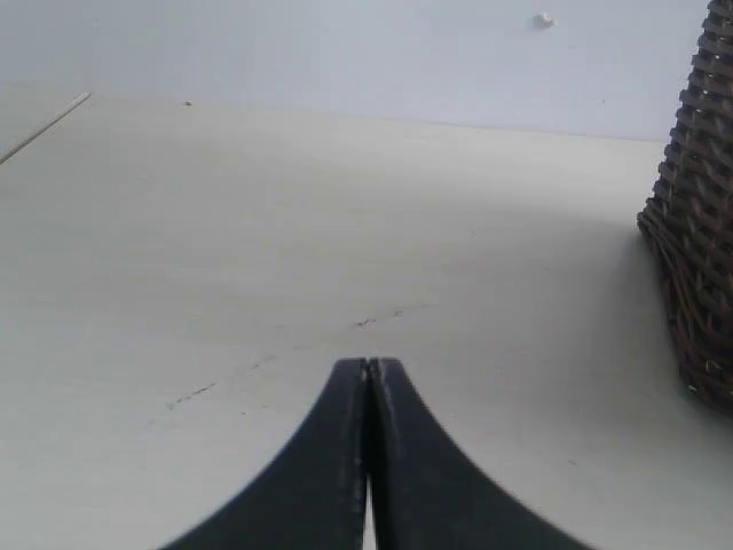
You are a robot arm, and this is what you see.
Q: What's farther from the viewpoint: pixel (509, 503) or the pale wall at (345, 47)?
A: The pale wall at (345, 47)
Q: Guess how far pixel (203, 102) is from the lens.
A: 0.64 meters
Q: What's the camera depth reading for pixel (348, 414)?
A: 0.09 meters
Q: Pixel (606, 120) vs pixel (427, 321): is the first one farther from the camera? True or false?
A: True
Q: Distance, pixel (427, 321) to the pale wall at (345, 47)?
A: 0.36 meters
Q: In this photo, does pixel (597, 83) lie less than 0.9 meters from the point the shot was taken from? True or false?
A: True
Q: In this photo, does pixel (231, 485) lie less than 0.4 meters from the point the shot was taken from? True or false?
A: True
